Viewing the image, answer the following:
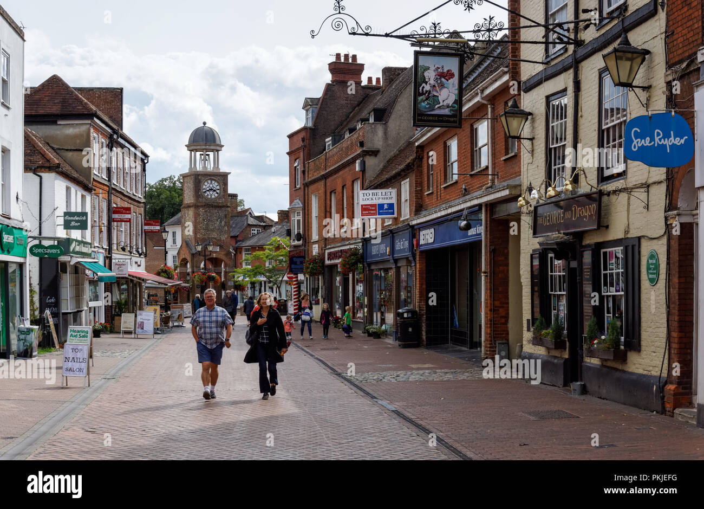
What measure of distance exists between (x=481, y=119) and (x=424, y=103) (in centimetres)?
472

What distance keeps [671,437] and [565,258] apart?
219 inches

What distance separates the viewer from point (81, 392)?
1391cm

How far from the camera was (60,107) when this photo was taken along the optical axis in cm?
3222

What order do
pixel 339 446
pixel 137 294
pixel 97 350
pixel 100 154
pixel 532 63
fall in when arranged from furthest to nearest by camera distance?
pixel 137 294 > pixel 100 154 > pixel 97 350 > pixel 532 63 > pixel 339 446

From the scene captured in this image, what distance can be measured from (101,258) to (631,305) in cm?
2739

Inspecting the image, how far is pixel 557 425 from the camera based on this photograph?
10477mm

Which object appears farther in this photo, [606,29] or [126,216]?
[126,216]

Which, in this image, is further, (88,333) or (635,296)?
(88,333)

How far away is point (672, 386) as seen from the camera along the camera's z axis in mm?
10852

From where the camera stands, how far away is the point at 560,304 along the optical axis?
15070mm

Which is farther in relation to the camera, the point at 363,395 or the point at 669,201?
the point at 363,395

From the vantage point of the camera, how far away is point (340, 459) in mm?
8258

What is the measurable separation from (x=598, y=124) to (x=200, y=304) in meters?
26.4

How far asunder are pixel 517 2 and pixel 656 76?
21.2 feet

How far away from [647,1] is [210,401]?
8974 mm

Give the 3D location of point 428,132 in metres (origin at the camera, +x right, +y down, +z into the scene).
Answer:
(2.21, -3.55, 23.30)

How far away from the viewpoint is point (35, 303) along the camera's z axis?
941 inches

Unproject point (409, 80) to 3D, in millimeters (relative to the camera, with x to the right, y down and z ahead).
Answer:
(2500, -7608, 35031)

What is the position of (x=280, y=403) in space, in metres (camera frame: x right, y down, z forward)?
(-1.13, 2.35, 12.68)

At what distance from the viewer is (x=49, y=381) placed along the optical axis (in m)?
15.3

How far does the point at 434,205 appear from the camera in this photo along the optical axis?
78.0ft

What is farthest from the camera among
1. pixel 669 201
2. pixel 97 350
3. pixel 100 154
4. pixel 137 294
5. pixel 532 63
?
pixel 137 294
